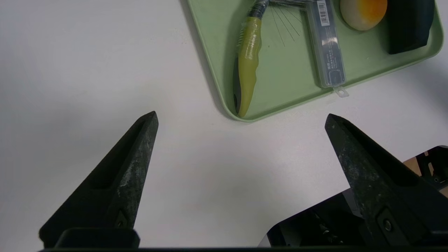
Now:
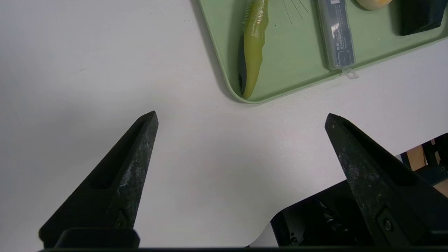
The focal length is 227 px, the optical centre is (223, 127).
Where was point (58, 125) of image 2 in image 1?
[61, 144]
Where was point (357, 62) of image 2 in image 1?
[348, 80]
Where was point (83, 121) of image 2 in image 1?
[85, 140]
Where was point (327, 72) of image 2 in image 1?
[319, 90]
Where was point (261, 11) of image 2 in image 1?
[254, 35]
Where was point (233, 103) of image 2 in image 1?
[228, 121]
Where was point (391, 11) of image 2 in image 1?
[379, 32]
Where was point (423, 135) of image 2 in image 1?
[415, 148]
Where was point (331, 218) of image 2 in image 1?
[327, 230]
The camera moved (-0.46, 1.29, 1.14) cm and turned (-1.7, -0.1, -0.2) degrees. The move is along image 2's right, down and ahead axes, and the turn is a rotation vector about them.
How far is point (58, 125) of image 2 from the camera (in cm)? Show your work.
Match in image 1: (61, 144)
Lens distortion: small
Corrected for the turn = (61, 144) rotated by (1.7, 0.1, 0.2) degrees = (62, 137)
Shift in y = 137 - 125 = 12 px
Pixels from centre = 137 - 127 = 10 px
Depth = (focal length * move down - pixels from centre * move ahead) / shift = (227 * 1.29 - 10 * 1.14) / 12 = (292.83 - 11.4) / 12 = 281.43 / 12 = 23.5 cm
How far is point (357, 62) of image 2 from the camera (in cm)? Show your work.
Match in image 1: (348, 80)
Lens distortion: small
Corrected for the turn = (348, 80) rotated by (1.7, 0.1, 0.2) degrees = (350, 73)
Shift in y = 73 - 62 = 11 px
Pixels from centre = 73 - 127 = -54 px
Depth = (focal length * move down - pixels from centre * move ahead) / shift = (227 * 1.29 - (-54) * 1.14) / 11 = (292.83 - (-61.56)) / 11 = 354.39 / 11 = 32.2 cm
